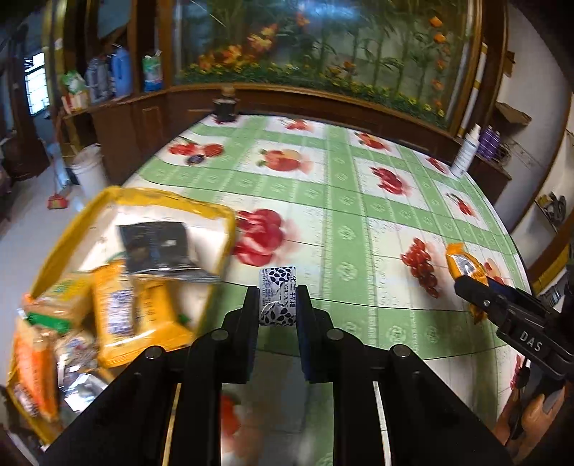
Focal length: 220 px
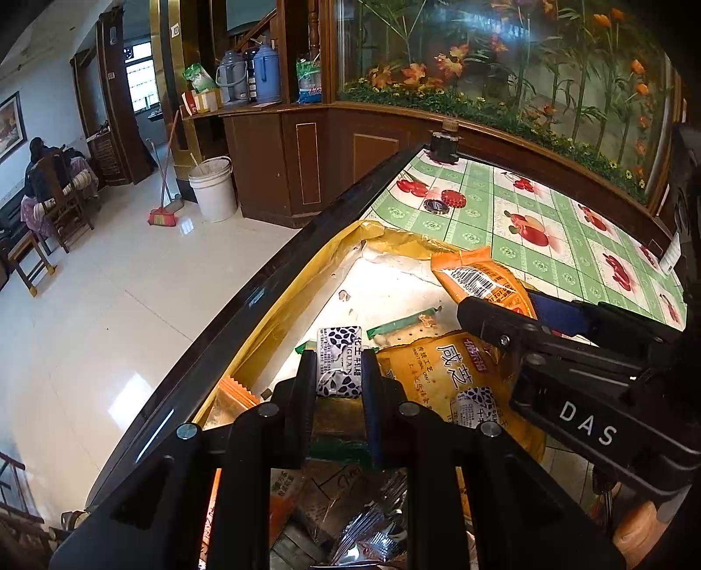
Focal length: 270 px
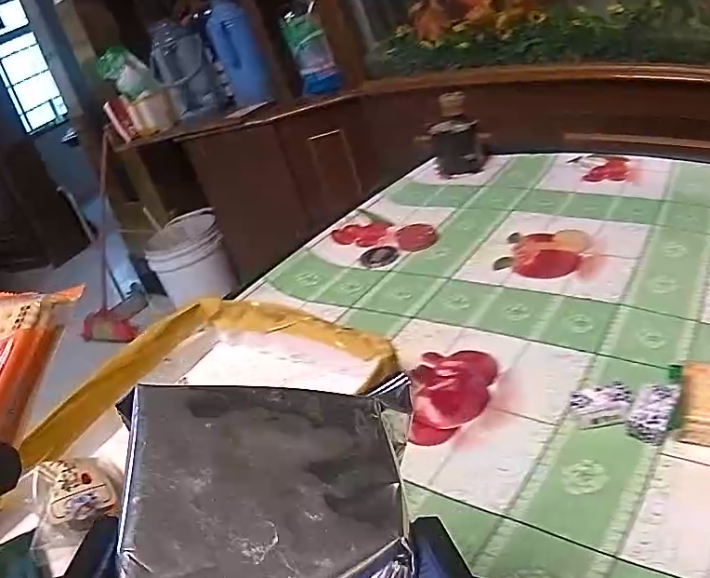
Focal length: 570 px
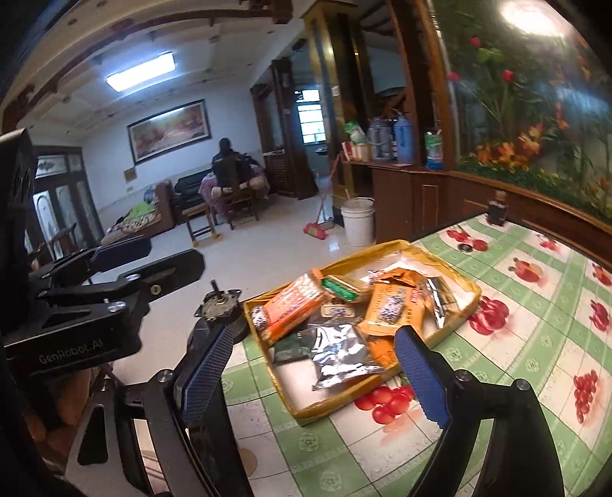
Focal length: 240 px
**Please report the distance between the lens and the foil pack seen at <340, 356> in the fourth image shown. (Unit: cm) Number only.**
21.4

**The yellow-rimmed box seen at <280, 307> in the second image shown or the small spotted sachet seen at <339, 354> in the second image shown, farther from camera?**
yellow-rimmed box

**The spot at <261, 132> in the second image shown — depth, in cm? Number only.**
119.0

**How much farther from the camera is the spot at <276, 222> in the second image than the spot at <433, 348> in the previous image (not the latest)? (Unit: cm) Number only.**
120.8

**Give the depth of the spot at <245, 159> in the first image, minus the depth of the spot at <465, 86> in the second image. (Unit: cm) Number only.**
-47.3

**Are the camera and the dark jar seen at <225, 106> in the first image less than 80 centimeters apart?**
yep

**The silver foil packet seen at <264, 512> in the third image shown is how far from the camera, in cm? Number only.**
10.0

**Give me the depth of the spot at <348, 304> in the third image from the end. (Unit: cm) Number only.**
22.3

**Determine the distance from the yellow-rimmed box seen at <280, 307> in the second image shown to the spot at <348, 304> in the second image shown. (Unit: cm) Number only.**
7.3

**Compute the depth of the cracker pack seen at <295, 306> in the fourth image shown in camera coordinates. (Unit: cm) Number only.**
29.0

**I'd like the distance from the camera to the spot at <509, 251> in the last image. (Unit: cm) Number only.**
38.2

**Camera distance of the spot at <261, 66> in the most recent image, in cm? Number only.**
310.3

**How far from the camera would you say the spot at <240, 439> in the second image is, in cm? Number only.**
6.2

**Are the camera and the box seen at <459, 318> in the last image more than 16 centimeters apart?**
yep

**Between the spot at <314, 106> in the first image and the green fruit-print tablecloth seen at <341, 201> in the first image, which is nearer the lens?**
green fruit-print tablecloth seen at <341, 201> in the first image

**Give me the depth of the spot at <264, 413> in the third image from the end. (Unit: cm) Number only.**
7.5

